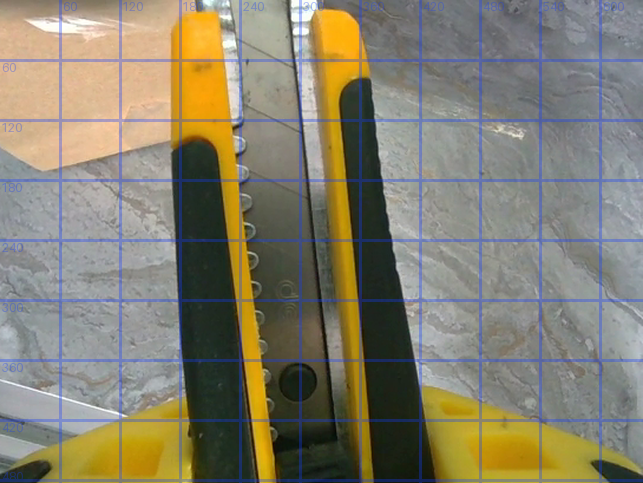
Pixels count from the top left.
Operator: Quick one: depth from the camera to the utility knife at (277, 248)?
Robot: 3.0in, roughly.
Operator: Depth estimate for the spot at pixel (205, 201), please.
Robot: I'd say 2.5in.
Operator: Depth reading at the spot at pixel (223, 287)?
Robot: 2.5in or so.
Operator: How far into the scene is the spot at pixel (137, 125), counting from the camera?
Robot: About 7.8in.
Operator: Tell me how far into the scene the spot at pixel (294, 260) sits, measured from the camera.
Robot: It's 3.1in away.
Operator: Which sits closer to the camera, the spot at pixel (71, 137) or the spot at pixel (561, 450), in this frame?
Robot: The spot at pixel (561, 450) is closer to the camera.
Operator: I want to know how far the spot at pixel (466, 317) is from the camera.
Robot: Looks like 8.7in.
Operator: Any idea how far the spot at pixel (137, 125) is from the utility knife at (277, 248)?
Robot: Roughly 5.9in in a straight line.
